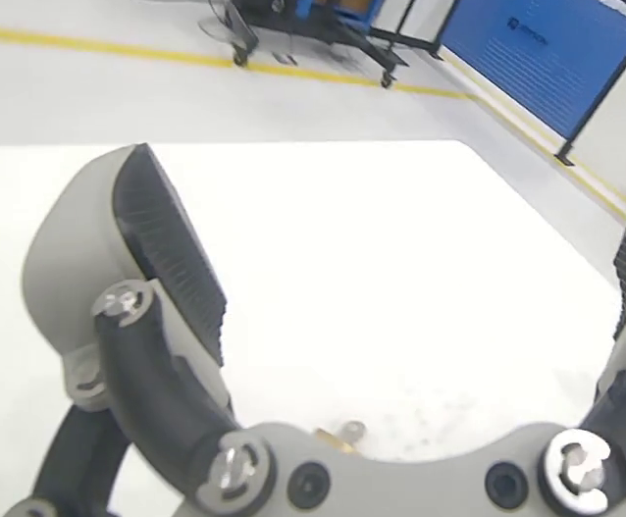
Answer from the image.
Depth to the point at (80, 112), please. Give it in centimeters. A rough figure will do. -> About 163 cm.
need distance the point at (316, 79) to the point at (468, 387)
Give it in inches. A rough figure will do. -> roughly 89 in
